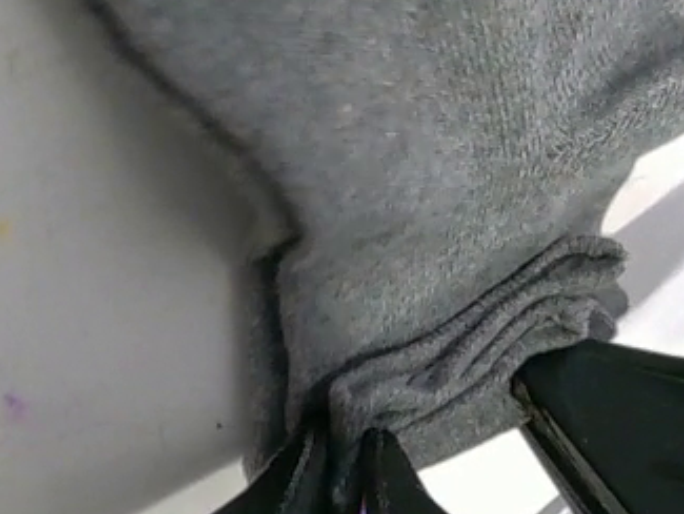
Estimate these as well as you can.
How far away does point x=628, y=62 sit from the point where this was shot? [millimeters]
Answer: 126
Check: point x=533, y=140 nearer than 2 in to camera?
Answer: no
